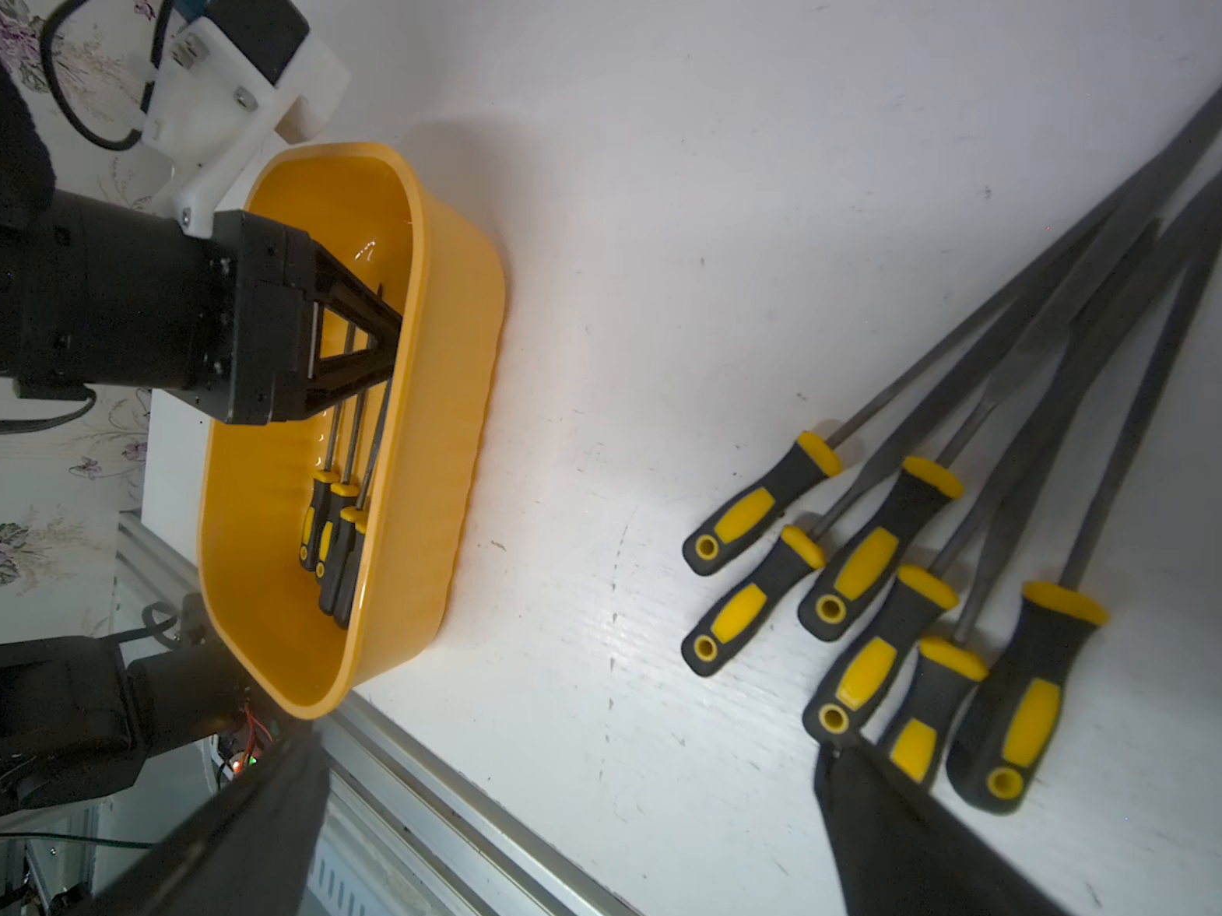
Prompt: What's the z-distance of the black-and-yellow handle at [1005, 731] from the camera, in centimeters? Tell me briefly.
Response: The z-distance from the camera to the black-and-yellow handle at [1005, 731] is 14.0cm.

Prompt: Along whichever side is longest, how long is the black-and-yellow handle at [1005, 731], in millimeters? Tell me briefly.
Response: Physically, the black-and-yellow handle at [1005, 731] is about 60mm in length.

